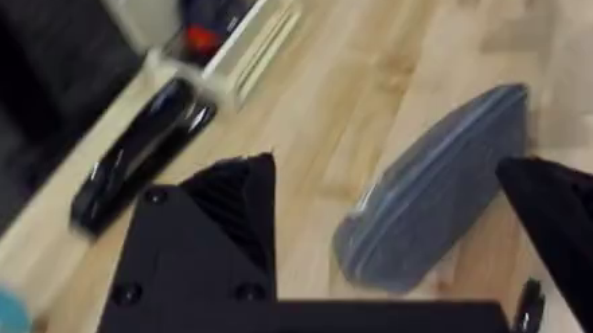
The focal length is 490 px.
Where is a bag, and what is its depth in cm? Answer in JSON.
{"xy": [435, 192], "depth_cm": 37.0}
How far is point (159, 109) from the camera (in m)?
0.484
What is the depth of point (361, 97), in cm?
54.7
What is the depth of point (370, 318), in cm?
9.1
